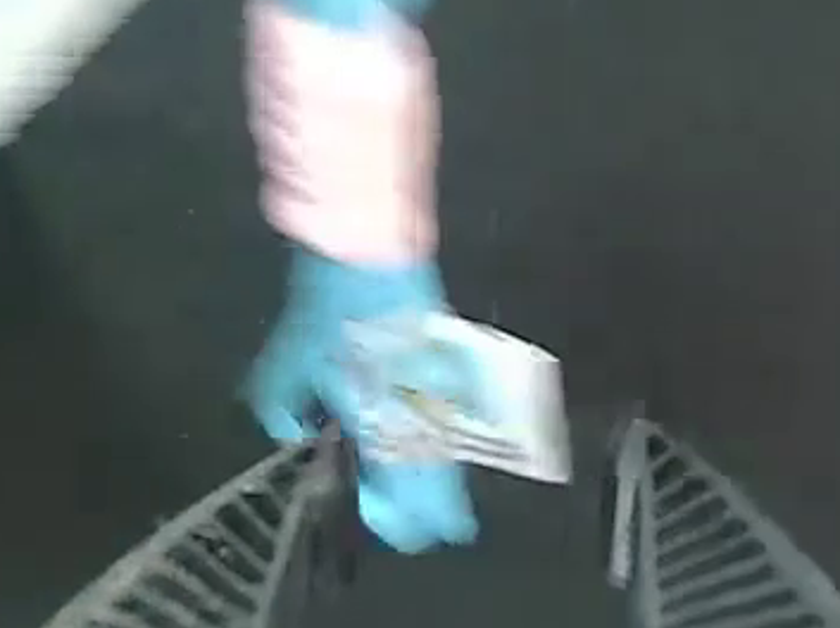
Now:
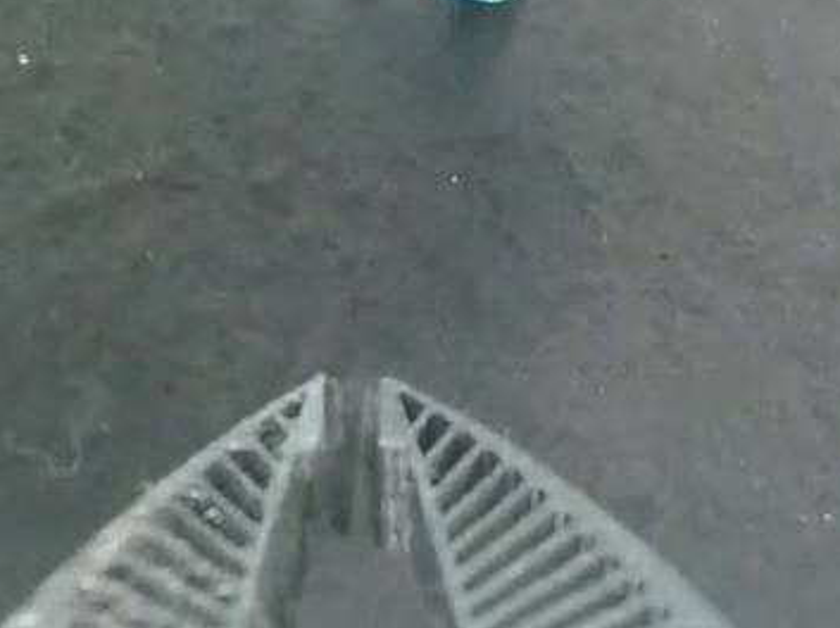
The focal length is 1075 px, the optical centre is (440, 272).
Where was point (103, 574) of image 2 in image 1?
on the gripper
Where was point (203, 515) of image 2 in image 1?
on the gripper
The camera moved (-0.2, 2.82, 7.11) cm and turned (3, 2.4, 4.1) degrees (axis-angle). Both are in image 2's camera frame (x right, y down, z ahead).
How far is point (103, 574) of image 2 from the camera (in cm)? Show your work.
In image 1: it moves with the camera, so can't triangulate
Depth by eye ≈ 9.9 cm
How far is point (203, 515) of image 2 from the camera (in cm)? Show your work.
In image 1: it moves with the camera, so can't triangulate
Depth by eye ≈ 10.5 cm
